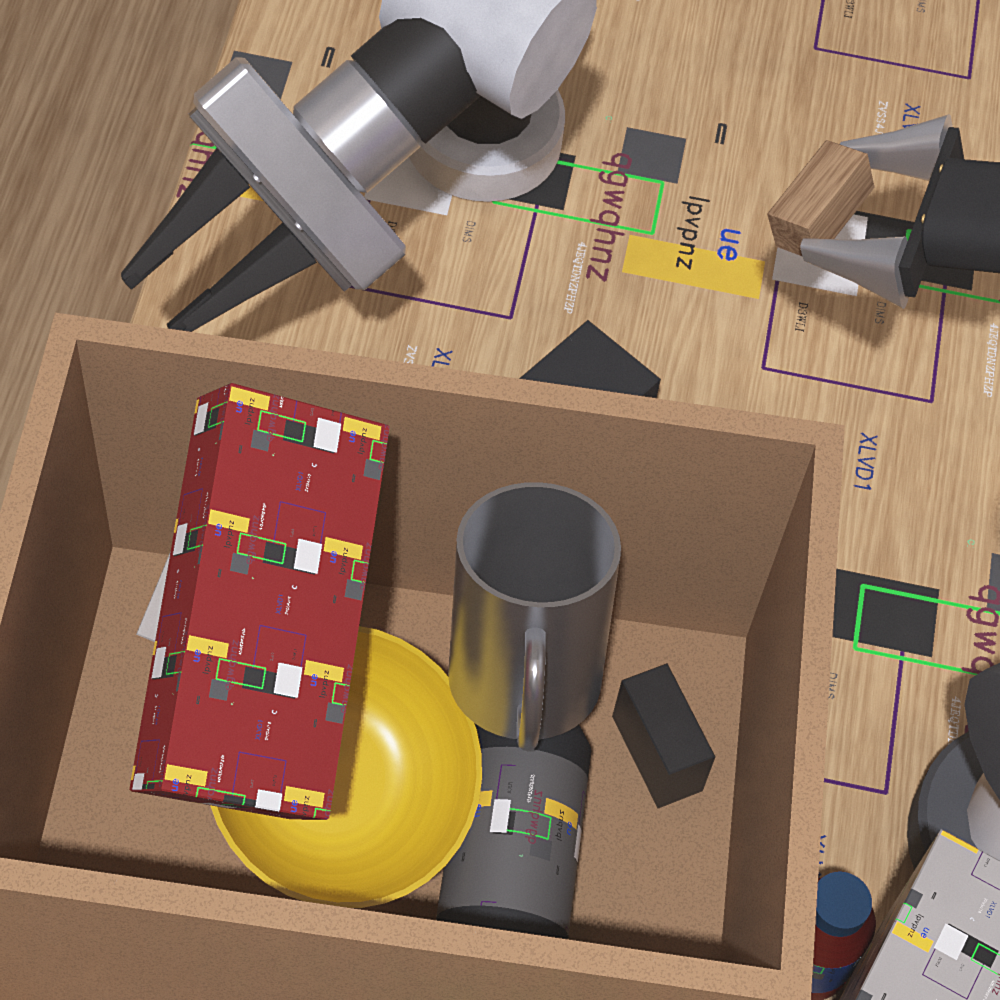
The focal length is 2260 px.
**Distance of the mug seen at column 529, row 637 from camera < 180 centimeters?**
Yep.

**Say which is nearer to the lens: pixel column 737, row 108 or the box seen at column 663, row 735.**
The box seen at column 663, row 735.

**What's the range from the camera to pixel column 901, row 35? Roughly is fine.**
Approx. 155 centimeters.

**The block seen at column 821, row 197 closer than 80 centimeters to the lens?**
Nope.

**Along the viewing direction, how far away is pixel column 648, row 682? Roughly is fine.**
Approx. 124 centimeters.

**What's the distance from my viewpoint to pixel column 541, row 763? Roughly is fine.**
Approx. 116 centimeters.

